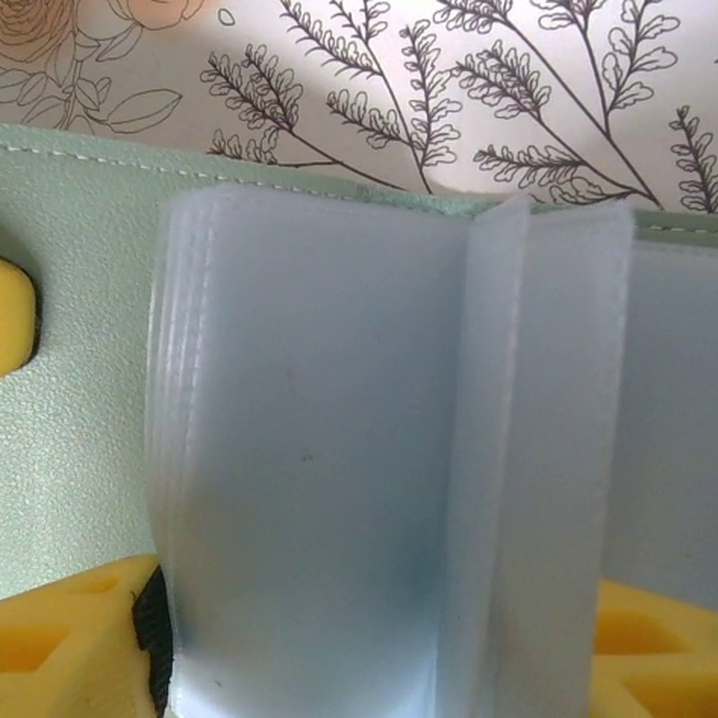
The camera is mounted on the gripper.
My hand camera: how far up or down to the card holder seen at (70, 294) from my aim? Reply in plain English.
You need 0.042 meters up.
Should you shift left or right to be lined up with the card holder seen at (70, 294)? Reply in plain English.
Left, judging by the image.
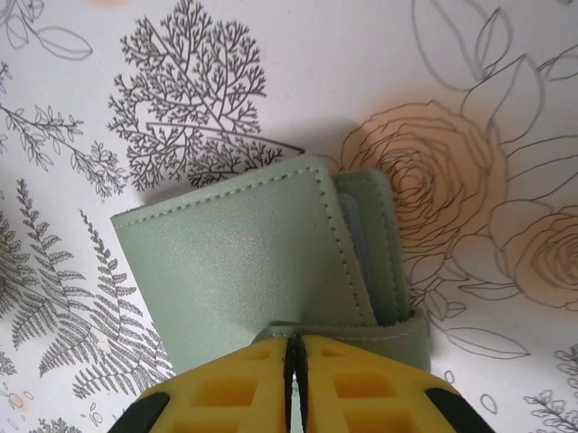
My hand camera: how far up or down to the card holder seen at (235, 262) from my aim? Reply in plain English.
You need 0.021 meters up.
Should you shift left or right to be lined up with the card holder seen at (235, 262)? Reply in plain English.
Left, judging by the image.
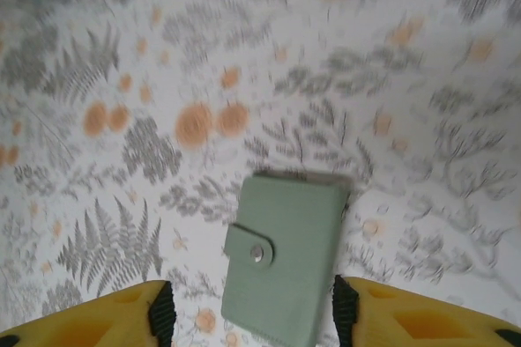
Should you shift left or right to be lined up with the card holder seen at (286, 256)? Reply in plain English.
Right, judging by the image.
